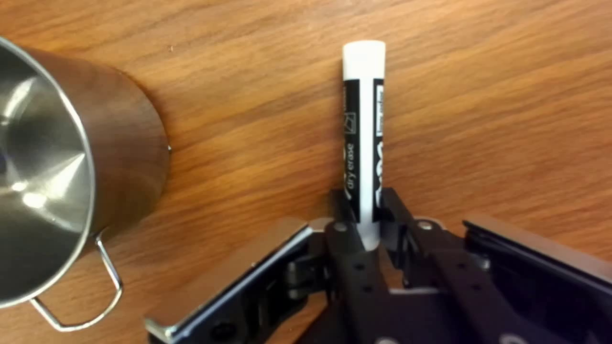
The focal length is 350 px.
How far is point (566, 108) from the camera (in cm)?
17.0
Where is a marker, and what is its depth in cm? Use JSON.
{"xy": [362, 51], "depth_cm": 14.6}
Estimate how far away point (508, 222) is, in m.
0.180
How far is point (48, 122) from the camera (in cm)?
18.0
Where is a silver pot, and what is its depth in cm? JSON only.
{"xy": [71, 194], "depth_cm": 18.7}
